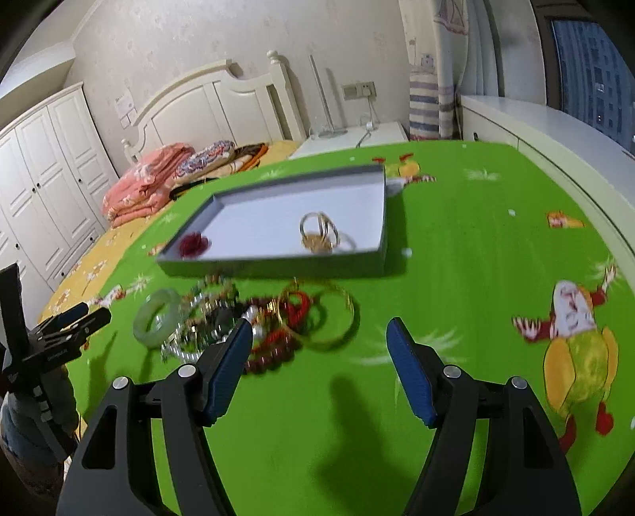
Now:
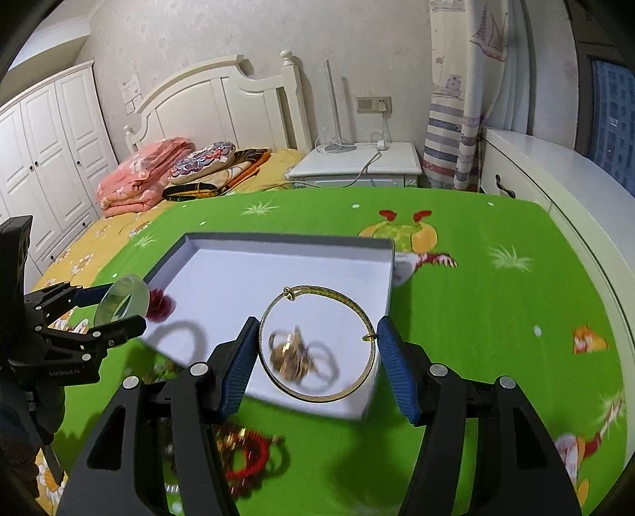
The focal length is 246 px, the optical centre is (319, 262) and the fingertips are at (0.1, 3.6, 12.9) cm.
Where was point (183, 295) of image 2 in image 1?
[215, 238]
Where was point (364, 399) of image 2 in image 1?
[378, 242]
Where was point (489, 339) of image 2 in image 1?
[472, 221]
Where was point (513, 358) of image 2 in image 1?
[496, 233]
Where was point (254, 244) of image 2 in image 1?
[274, 189]
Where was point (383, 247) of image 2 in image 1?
[376, 170]
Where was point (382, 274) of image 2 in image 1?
[377, 193]
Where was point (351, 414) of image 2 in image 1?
[370, 251]
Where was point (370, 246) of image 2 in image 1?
[366, 172]
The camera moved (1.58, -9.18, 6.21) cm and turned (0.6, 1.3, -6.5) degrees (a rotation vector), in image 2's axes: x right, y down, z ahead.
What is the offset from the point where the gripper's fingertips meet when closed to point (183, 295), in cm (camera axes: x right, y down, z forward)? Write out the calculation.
Match in image 1: (215, 238)
Lens distortion: too large to triangulate
Depth by eye ≈ 26.8 cm
Right of the camera ≈ -16.8 cm
Down from the camera ≈ 4.1 cm
From the fingertips = (right, down, depth) - fingertips = (-16.8, 4.1, 26.8) - (0.1, 3.6, 12.9) = (-16.9, 0.5, 13.9) cm
Between the fingers? no
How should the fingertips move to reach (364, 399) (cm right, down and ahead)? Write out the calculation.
Match in image 1: (378, 242)
Lens distortion: too large to triangulate
Depth by eye ≈ 13.1 cm
Right of the camera ≈ 2.8 cm
Down from the camera ≈ 8.4 cm
From the fingertips = (right, down, depth) - fingertips = (2.8, 8.4, 13.1) - (0.1, 3.6, 12.9) = (2.7, 4.8, 0.2) cm
Between the fingers? no
